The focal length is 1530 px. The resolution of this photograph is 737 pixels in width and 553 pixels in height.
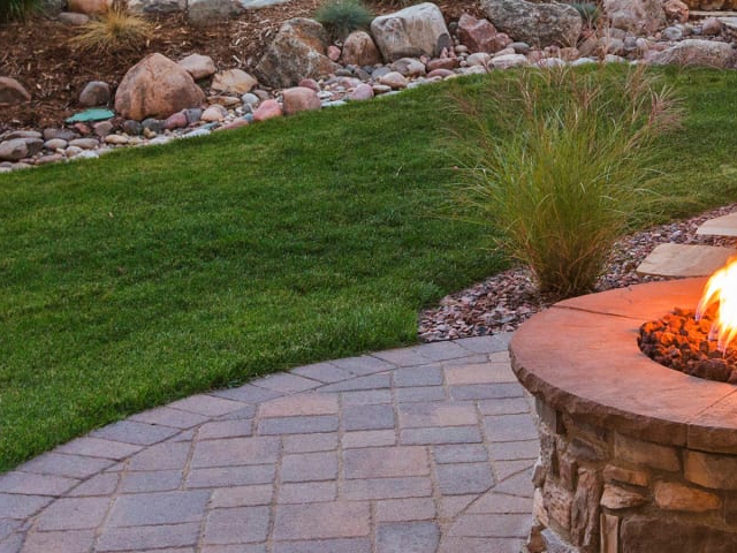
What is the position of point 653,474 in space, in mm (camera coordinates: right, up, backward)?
(544, -381, -2903)

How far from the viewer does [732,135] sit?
8046 millimetres

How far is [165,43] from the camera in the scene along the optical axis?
1040 cm

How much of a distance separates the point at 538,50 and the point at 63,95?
3009 millimetres

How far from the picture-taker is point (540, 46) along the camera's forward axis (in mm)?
10548

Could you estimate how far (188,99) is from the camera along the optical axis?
31.8 feet

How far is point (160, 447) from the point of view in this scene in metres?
4.37

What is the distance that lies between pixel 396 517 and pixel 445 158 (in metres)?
4.47

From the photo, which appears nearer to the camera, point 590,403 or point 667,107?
point 590,403

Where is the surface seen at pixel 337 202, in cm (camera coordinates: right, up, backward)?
(-13, 35, -740)

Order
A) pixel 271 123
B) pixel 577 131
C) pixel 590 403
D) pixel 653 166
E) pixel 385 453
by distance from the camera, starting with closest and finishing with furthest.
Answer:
pixel 590 403, pixel 385 453, pixel 577 131, pixel 653 166, pixel 271 123

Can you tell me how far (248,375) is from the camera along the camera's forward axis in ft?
16.5

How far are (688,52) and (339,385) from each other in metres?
5.60

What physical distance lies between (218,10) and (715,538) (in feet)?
27.6

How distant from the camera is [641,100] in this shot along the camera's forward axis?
699 centimetres

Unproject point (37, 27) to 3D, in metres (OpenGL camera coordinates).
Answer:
(-2.12, 1.64, -10.61)

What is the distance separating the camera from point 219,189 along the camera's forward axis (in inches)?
305

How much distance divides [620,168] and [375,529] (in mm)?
2862

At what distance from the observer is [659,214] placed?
6.71 m

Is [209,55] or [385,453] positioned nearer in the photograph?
[385,453]

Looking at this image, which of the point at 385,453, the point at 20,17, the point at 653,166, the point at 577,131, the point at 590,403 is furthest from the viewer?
the point at 20,17

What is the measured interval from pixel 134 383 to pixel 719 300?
212 cm

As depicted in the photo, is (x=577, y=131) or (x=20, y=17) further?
(x=20, y=17)
